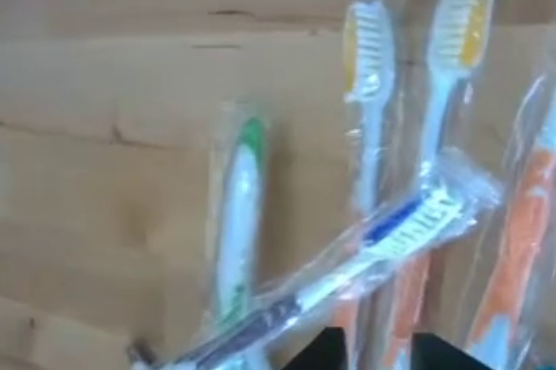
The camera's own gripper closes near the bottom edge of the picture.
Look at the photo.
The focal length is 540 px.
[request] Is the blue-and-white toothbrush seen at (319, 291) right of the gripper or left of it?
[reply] left
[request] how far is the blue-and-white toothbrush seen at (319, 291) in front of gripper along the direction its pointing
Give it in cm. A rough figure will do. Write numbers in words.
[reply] ten centimetres
